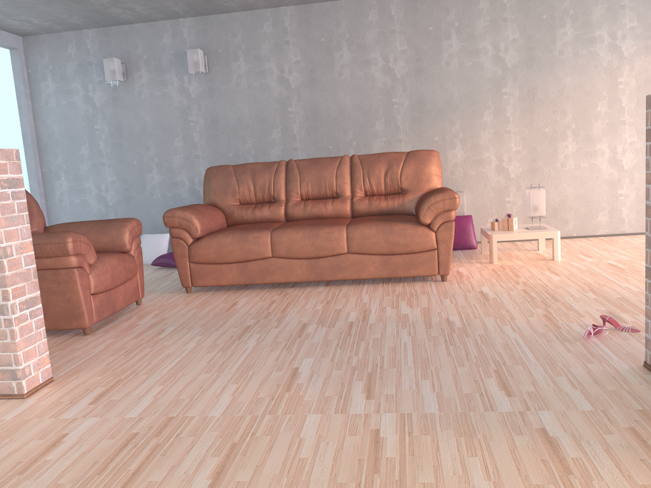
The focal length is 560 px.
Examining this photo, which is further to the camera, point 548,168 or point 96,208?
point 96,208

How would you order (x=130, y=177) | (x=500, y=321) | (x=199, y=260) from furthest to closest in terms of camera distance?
(x=130, y=177) > (x=199, y=260) > (x=500, y=321)

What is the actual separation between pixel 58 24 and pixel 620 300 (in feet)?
18.2

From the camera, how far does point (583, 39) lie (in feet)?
17.3

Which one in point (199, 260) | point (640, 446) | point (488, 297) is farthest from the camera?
point (199, 260)

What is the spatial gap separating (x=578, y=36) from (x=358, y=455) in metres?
4.94

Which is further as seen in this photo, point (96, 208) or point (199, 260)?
point (96, 208)

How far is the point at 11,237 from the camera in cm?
238

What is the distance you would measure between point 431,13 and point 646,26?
6.44 ft

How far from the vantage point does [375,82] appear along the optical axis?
18.3 feet

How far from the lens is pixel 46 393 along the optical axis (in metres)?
2.44

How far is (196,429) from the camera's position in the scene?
199 centimetres

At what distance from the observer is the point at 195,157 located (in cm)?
591

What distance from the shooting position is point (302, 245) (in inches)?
161

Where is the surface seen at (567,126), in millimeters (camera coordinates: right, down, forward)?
(2319, -1130, 5404)

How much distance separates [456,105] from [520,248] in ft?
4.99

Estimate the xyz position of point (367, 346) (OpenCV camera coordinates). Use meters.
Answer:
(0.21, 0.50, 2.75)

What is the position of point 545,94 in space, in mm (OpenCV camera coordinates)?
(2099, -1431, 5388)

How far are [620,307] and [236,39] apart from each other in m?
4.33

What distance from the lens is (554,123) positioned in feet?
17.8

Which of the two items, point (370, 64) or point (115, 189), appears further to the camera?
point (115, 189)

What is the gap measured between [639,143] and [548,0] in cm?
160

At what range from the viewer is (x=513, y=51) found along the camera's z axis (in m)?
5.37
